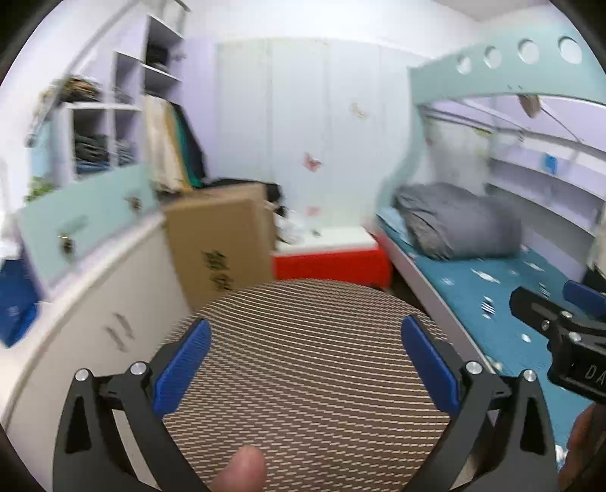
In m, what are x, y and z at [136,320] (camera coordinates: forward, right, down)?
(0.674, -0.631, 0.253)

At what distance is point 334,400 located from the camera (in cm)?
29.0

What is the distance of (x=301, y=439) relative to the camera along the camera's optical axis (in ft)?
0.769

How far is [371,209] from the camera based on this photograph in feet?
5.587

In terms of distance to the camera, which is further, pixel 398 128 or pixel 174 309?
pixel 398 128

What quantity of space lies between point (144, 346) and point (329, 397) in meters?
0.782

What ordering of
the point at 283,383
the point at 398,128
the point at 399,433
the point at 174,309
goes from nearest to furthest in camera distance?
the point at 399,433
the point at 283,383
the point at 174,309
the point at 398,128

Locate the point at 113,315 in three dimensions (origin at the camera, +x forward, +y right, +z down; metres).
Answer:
(0.552, -0.633, 0.208)

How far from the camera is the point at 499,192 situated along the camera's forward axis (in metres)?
1.466

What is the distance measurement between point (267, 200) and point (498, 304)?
1.411 m

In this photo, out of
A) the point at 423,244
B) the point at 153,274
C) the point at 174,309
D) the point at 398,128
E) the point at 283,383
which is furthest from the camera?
the point at 398,128

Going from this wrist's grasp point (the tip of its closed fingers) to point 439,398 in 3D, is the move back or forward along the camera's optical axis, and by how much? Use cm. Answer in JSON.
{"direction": "back", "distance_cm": 6.8}

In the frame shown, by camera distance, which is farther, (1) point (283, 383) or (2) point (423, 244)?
(2) point (423, 244)

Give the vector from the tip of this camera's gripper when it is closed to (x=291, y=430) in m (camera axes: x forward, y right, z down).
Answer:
(0.116, -0.019, 0.206)

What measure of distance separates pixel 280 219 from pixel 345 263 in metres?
0.507

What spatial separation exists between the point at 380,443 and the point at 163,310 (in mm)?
985

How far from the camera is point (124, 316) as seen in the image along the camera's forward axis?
60.8 cm

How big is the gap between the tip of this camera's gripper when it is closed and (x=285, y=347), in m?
0.293

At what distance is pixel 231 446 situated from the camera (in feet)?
0.716

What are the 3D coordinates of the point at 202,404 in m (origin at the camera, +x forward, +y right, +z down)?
(0.276, -0.159, 0.233)

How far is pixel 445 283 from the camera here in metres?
0.972

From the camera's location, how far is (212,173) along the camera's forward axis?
4.711ft

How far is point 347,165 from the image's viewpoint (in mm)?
1550

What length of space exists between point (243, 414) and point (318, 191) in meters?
1.527

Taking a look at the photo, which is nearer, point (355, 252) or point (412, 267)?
point (412, 267)

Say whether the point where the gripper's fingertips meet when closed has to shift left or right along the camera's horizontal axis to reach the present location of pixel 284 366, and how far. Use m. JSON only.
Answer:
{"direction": "left", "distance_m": 0.034}

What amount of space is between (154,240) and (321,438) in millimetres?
966
